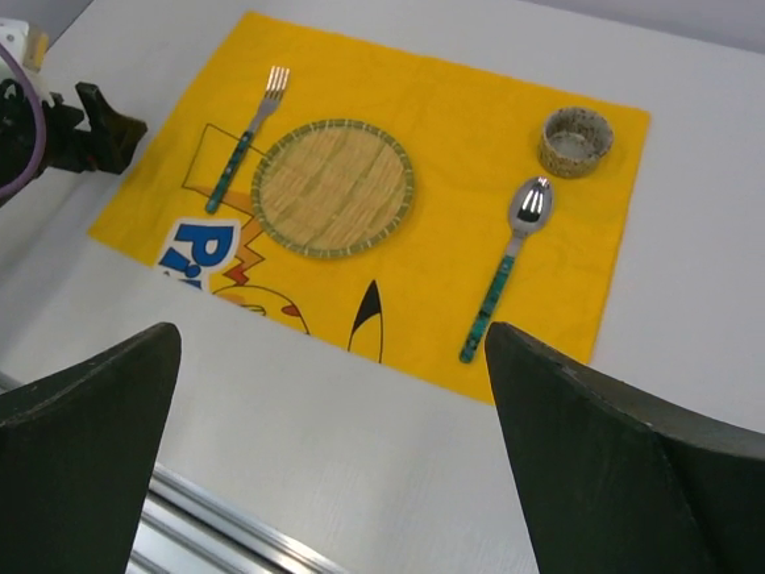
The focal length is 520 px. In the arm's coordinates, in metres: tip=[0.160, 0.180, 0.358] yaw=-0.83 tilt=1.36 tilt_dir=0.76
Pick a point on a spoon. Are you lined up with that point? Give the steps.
Spoon: at (532, 202)
Going straight down, the gripper lands at: (377, 469)
Offset right in the image ≈ 0.169 m
Offset up in the image ≈ 0.251 m
Image right, in the arm's axes = (cos(yaw), sin(yaw)) = (cos(-0.83), sin(-0.83)) = (0.675, -0.738)
Image up, in the arm's axes = (-sin(yaw), cos(yaw)) = (0.738, 0.675)
Move = offset right · image right + offset up · image up = 0.169 · (0.675, -0.738) + 0.251 · (0.738, 0.675) = (0.299, 0.045) m
Target = tip + move = (0.160, 0.180) + (0.299, 0.045) = (0.459, 0.225) m
Length of the move = √(0.299² + 0.045²) = 0.302 m
Lined up (within 0.02 m)? 0.302 ≥ 0.02, so no
